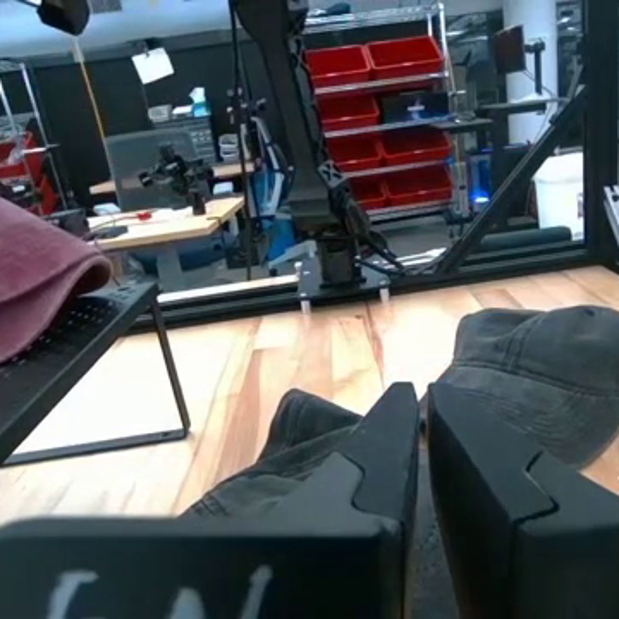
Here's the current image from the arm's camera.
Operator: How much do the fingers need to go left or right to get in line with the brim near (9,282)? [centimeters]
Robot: 21.8 cm to the left.
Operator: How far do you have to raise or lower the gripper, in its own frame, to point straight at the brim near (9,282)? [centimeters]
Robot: 3.4 cm down.
